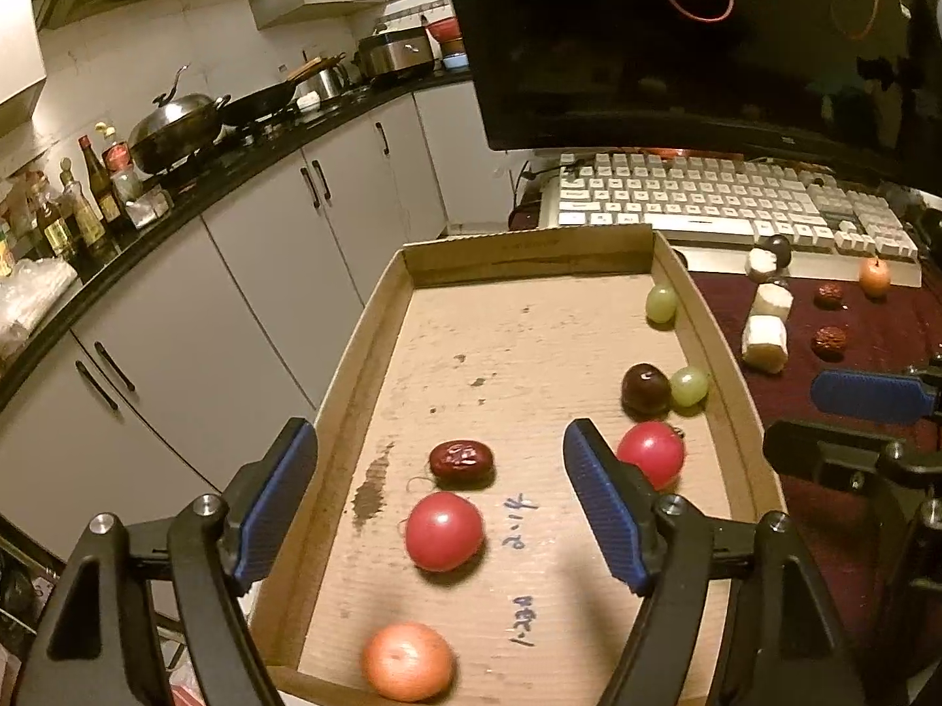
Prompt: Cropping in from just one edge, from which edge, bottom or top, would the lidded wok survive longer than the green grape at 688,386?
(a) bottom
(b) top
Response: a

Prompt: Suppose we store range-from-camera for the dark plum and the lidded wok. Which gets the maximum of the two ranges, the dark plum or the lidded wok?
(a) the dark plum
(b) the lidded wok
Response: b

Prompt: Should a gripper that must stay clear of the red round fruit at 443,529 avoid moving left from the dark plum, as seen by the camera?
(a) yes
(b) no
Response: a

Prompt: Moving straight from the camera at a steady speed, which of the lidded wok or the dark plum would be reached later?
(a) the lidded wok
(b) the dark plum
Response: a

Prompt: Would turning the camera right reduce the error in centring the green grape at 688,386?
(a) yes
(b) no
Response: a

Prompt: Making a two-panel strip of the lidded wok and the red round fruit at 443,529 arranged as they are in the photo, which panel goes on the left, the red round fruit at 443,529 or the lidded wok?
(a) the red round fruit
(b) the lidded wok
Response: b

